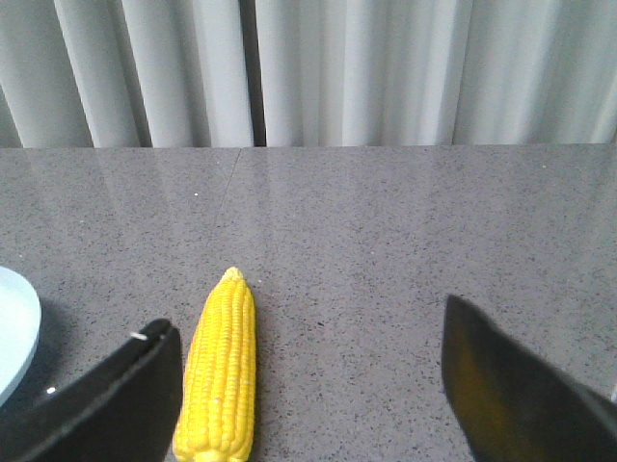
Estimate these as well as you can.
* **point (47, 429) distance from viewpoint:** 0.070 meters
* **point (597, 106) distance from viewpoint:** 0.678 meters
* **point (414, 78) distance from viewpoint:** 0.666 meters
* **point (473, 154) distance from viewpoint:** 0.675 meters
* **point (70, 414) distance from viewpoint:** 0.074 meters
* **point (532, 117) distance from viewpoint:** 0.690 meters
